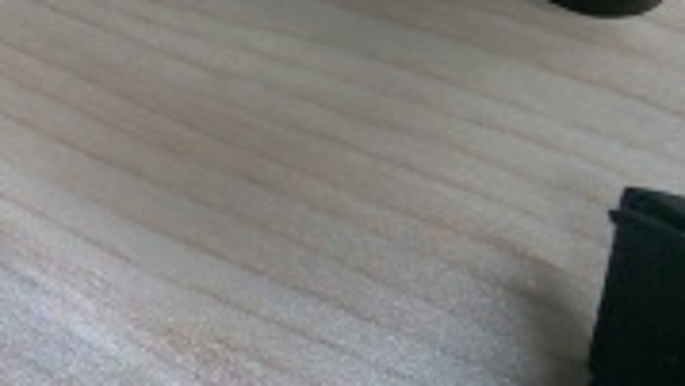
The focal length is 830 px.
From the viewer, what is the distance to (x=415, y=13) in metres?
0.127

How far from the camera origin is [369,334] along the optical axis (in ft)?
0.341

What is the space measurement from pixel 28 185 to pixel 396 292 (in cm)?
4.9

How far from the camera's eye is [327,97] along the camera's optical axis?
118 mm

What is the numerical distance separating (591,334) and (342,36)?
5.1cm

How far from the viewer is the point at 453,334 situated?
106 mm

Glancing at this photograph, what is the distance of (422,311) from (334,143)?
25 millimetres

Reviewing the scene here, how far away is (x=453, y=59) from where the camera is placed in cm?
12.5

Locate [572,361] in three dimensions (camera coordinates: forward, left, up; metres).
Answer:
(0.108, -0.026, -0.020)

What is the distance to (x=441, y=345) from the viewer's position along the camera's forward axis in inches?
4.14

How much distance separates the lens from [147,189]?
10.7 centimetres

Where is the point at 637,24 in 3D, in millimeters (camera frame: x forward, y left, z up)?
(133, -42, 25)

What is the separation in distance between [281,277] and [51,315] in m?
0.029

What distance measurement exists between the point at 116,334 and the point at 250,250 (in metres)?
0.020

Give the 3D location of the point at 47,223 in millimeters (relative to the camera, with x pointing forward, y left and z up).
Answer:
(102, 37, -4)

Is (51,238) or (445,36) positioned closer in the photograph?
(51,238)

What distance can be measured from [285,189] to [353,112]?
16mm

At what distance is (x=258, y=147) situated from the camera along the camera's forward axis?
112 millimetres

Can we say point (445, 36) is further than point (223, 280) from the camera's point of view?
Yes

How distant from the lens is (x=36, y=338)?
9.5 cm
